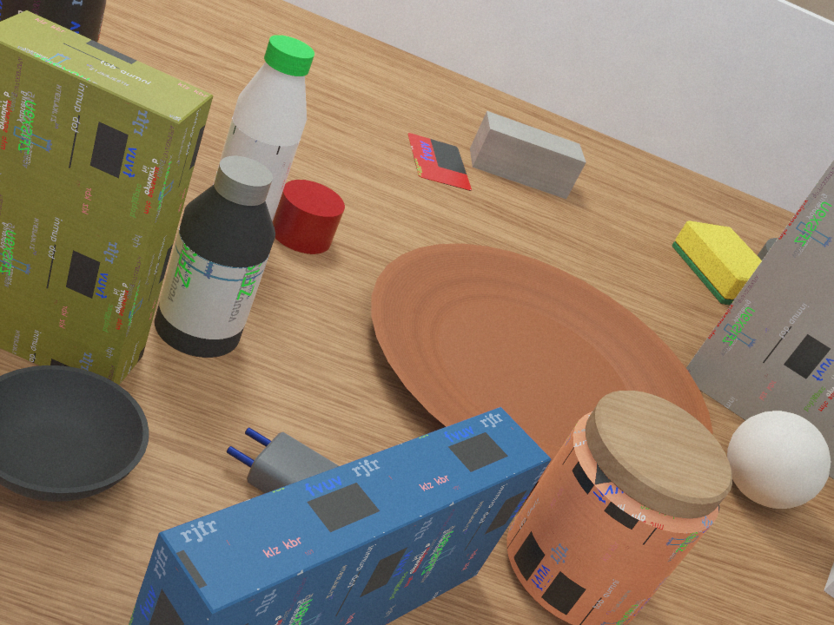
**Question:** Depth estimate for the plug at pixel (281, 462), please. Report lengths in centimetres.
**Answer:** 49.6 cm

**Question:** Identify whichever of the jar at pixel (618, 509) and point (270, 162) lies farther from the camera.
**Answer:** point (270, 162)

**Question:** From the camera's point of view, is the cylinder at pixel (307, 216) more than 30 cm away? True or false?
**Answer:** true

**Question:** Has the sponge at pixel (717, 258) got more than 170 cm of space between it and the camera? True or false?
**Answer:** false

